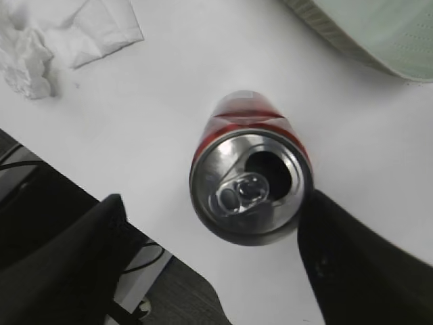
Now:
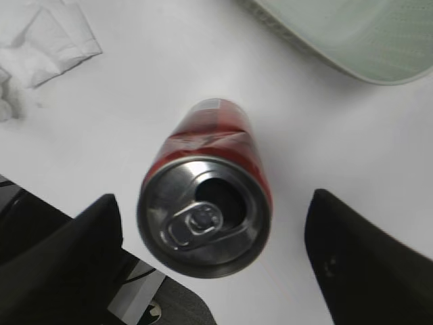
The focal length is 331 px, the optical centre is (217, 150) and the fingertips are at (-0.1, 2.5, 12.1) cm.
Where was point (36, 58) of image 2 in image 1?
[81, 41]
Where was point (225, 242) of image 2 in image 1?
[268, 213]
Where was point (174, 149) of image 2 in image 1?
[225, 123]
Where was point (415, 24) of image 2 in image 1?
out of view
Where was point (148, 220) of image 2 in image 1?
[197, 189]
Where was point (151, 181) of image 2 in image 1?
[206, 151]
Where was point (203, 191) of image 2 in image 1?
[251, 164]
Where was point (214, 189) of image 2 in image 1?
[261, 163]
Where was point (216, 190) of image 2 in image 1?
[262, 164]
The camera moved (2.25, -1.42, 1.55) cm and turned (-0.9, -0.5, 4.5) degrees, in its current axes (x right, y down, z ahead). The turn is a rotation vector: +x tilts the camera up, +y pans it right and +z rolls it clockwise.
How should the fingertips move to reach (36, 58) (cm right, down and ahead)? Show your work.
Same point in image 1: (81, 41)
Lens distortion: small
With the camera's turn undone = (81, 41) rotated by (0.9, 0.5, -4.5) degrees = (75, 47)
Shift in x = 75 − 36 = 39 px
Pixels from centre = 75 − 217 = -142 px
Depth = (focal length × move right − pixels from centre × move ahead) ÷ shift = (331 × 2.25 − (-142) × 1.55) ÷ 39 = (744.75 − (-220.1)) ÷ 39 = 964.85 ÷ 39 = 24.7 cm
Right of the camera = (x − centre x) × depth ÷ focal length = (36 − 217) × 24.7 ÷ 331 = -13.5 cm
Down from the camera = (y − centre y) × depth ÷ focal length = (58 − 150) × 24.7 ÷ 331 = -6.9 cm
From the fingertips = (right, down, depth) − fingertips = (-13.5, -6.9, 24.7) − (-0.1, 2.5, 12.1) = (-13.4, -9.4, 12.6) cm
If I closed now, would that point be between the fingertips? no
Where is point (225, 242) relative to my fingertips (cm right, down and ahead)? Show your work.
Same point in image 1: (268, 213)
Lens distortion: small
With the camera's turn undone = (268, 213) rotated by (0.9, 0.5, -4.5) degrees = (275, 203)
Shift in x = 275 − 225 = 50 px
Pixels from centre = 275 − 217 = 58 px
Depth = (focal length × move right − pixels from centre × move ahead) ÷ shift = (331 × 2.25 − 58 × 1.55) ÷ 50 = (744.75 − 89.9) ÷ 50 = 654.85 ÷ 50 = 13.1 cm
Right of the camera = (x − centre x) × depth ÷ focal length = (225 − 217) × 13.1 ÷ 331 = 0.3 cm
Down from the camera = (y − centre y) × depth ÷ focal length = (242 − 150) × 13.1 ÷ 331 = 3.6 cm
From the fingertips = (right, down, depth) − fingertips = (0.3, 3.6, 13.1) − (-0.1, 2.5, 12.1) = (0.4, 1.1, 1.0) cm
If I closed now, would that point be between the fingertips? maybe
